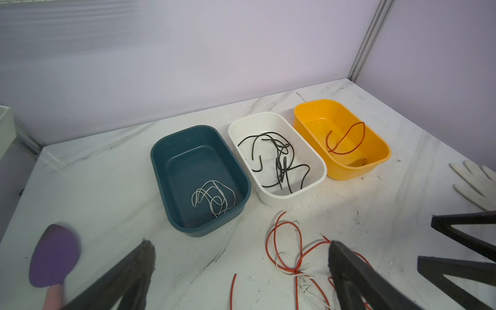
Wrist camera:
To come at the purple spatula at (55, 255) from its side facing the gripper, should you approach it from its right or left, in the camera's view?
right

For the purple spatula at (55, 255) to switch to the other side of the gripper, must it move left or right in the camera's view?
right

